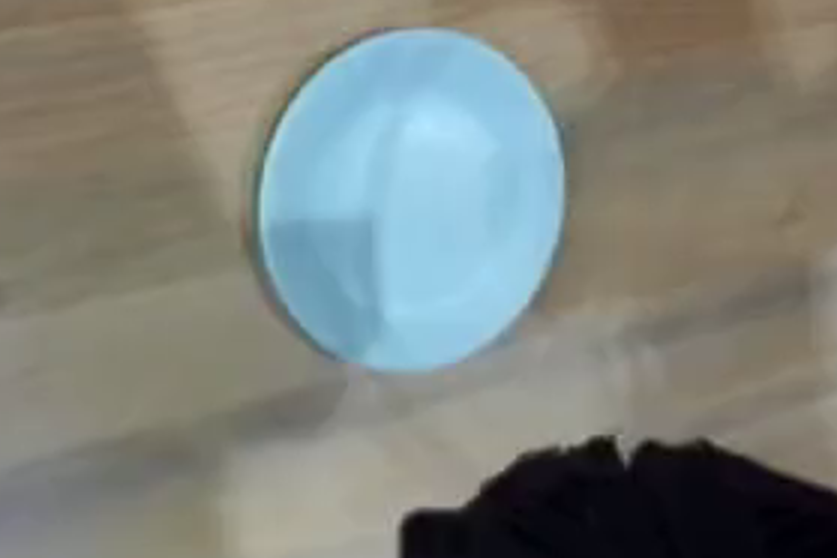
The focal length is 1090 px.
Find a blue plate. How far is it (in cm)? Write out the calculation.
Location: (412, 196)
Edges: (408, 28), (408, 373)
Apparent size = 373 − 28 = 345 px
Physical size ≈ 11.7 cm
Depth = focal length × physical size ÷ apparent size = 1090 × 11.7 ÷ 345 = 37.0 cm
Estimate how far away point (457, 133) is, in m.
0.374
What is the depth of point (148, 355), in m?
0.356
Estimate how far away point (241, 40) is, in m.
0.343
